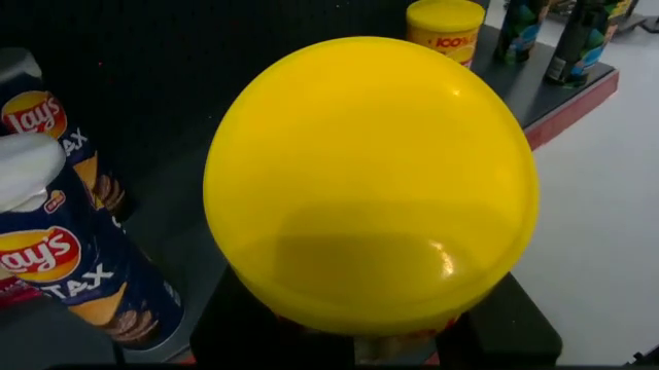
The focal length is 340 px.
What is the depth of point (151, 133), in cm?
47.7
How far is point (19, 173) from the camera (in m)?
0.186
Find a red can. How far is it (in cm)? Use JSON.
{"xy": [371, 185], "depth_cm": 6.6}
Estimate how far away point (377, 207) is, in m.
0.064
